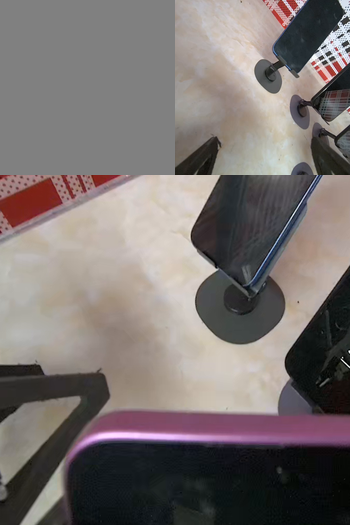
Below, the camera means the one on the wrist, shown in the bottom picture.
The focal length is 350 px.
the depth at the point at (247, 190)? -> Around 25.0cm.
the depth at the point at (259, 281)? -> Around 26.3cm.
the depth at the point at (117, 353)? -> Around 33.2cm.
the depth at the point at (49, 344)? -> Around 34.5cm.
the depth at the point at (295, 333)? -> Around 31.3cm.
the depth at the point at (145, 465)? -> Around 7.1cm.
